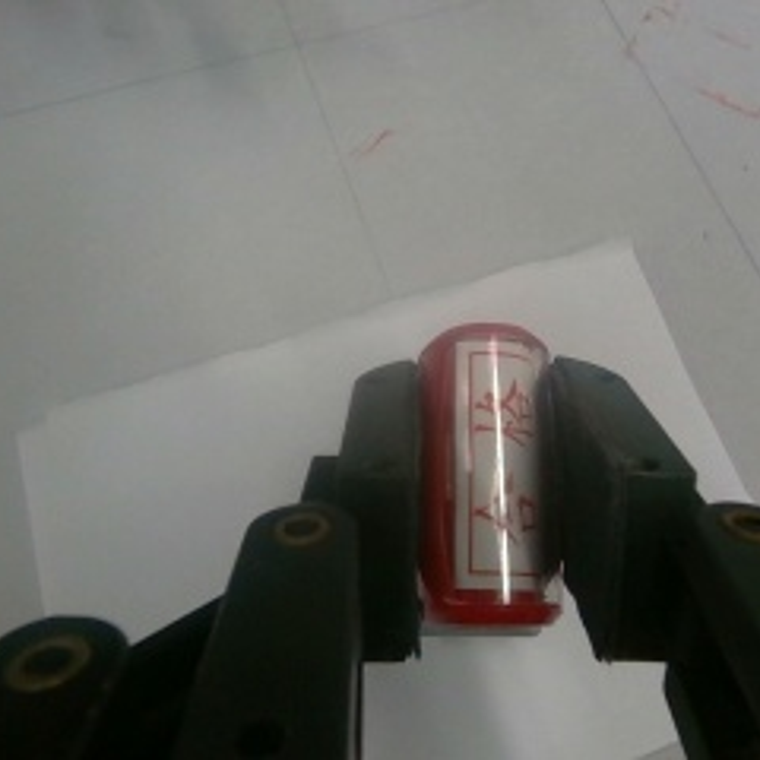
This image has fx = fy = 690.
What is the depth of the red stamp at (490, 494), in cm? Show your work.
True span ≈ 4.4 cm
Opposite edges: (488, 324), (492, 628)
Span in pixels = √((492 - 488)² + (628 - 324)²) = 304 px
Depth = focal length · true span / span in pixels = 690 · 4.4 / 304 = 10.0 cm
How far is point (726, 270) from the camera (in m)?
0.176
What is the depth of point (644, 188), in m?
0.184
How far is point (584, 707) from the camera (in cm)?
13.8
